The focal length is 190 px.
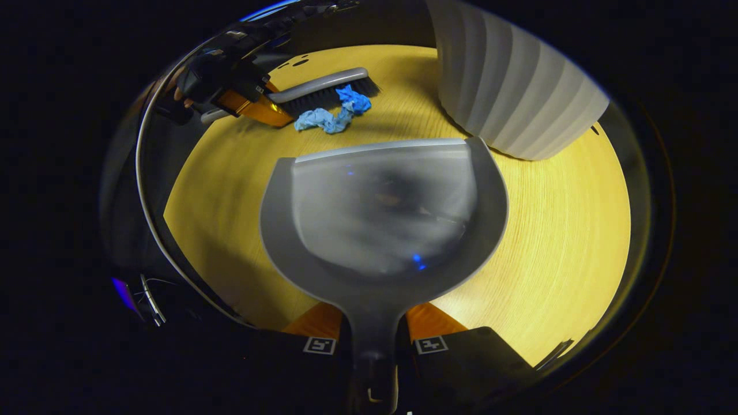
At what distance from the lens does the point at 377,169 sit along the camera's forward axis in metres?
0.158

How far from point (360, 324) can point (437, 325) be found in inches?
1.72

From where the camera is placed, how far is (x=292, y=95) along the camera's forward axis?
0.578 ft

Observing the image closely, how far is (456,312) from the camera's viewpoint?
0.124m

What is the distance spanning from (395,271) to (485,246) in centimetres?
7.0

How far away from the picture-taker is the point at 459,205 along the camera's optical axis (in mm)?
139

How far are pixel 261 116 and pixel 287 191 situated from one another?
138 mm

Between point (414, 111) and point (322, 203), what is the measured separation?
6.57 inches

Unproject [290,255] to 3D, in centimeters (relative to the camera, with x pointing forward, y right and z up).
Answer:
(13.6, -6.4, -3.9)

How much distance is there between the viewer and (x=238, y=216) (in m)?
0.201

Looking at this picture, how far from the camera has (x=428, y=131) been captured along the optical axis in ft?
0.586

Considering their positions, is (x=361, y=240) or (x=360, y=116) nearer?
(x=361, y=240)

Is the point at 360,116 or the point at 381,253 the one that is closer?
the point at 381,253

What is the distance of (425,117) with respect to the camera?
18.6cm

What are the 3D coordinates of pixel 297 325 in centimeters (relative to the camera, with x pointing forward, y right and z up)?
(7.8, -4.0, -7.1)

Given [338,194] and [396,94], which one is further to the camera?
[396,94]

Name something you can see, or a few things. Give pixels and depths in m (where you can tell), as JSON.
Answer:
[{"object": "yellow wood-grain desktop", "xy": [565, 230]}, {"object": "smooth grey dustpan", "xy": [383, 213], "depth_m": 0.151}, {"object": "ribbed white bin", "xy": [513, 92]}]

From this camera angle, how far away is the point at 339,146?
196 millimetres
